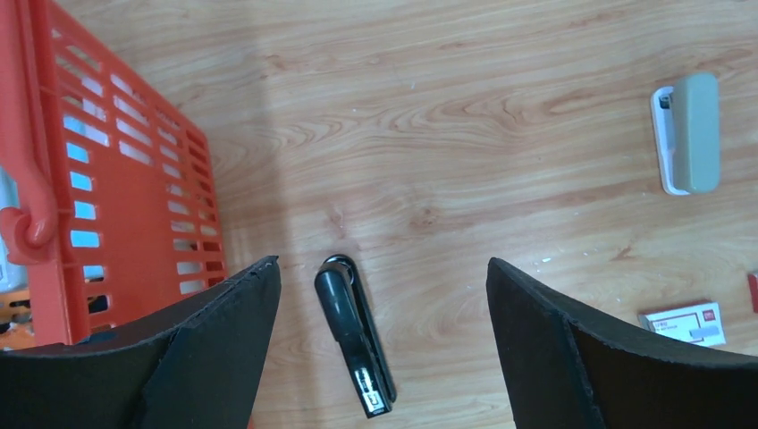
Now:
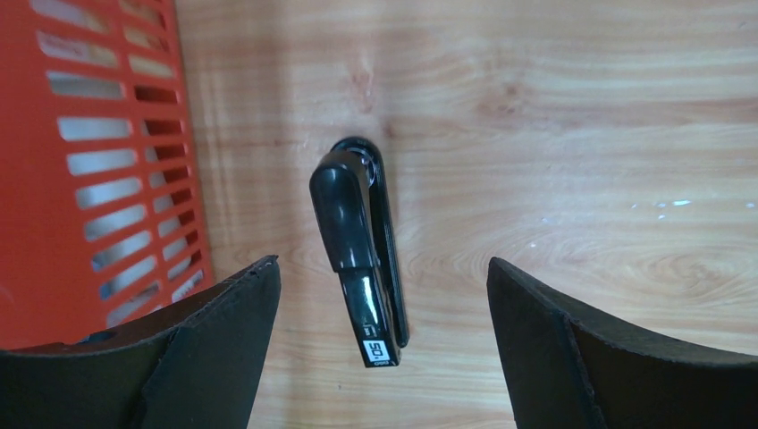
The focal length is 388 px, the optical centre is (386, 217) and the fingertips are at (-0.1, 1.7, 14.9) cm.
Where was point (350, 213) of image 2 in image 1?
[342, 298]
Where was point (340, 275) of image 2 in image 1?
[340, 344]
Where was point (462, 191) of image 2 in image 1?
[412, 277]
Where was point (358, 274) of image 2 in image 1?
[352, 340]
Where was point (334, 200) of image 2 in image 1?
[330, 291]
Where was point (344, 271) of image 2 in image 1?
[343, 339]
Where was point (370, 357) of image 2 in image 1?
[370, 408]
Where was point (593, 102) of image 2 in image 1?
[476, 210]
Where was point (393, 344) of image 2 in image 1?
[385, 396]
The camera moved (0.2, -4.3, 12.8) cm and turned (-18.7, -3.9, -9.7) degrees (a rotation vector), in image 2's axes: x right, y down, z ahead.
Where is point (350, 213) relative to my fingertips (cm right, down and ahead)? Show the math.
Match in image 1: (342, 298)
Lens distortion: small
With the camera's turn undone = (342, 298) rotated by (18.7, 3.9, 9.7) degrees = (367, 164)
Disparity in y = 164 - 213 = -49 px
Pixels from centre = 164 - 217 = -53 px
Depth = (focal length × move down - pixels from centre × move ahead) / disparity = (388 × (-4.3) - (-53) × 12.8) / (-49) = (-1668.4 - (-678.4)) / (-49) = -990 / (-49) = 20.2 cm
Right of the camera = (x - centre x) × depth / focal length = (350 - 386) × 20.2 / 388 = -1.9 cm
Down from the camera = (y - centre y) × depth / focal length = (213 - 217) × 20.2 / 388 = -0.2 cm
Offset = (right, down, depth) - fingertips = (-1.9, -0.2, 20.2) - (-0.1, 1.7, 14.9) = (-1.8, -1.9, 5.3) cm
If I closed now, would that point be between the fingertips? no
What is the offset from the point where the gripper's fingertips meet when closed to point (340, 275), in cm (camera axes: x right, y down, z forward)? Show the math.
Match in image 1: (340, 344)
Lens distortion: small
With the camera's turn undone = (340, 344) rotated by (18.7, 3.9, 9.7) degrees = (359, 206)
Disparity in y = 206 - 275 = -69 px
Pixels from centre = 206 - 217 = -11 px
Depth = (focal length × move down - pixels from centre × move ahead) / disparity = (388 × (-4.3) - (-11) × 12.8) / (-69) = (-1668.4 - (-140.8)) / (-69) = -1527.6 / (-69) = 22.1 cm
Right of the camera = (x - centre x) × depth / focal length = (340 - 386) × 22.1 / 388 = -2.6 cm
Down from the camera = (y - centre y) × depth / focal length = (275 - 217) × 22.1 / 388 = 3.3 cm
Offset = (right, down, depth) - fingertips = (-2.6, 3.3, 22.1) - (-0.1, 1.7, 14.9) = (-2.5, 1.6, 7.2) cm
If I closed now, would that point be between the fingertips? no
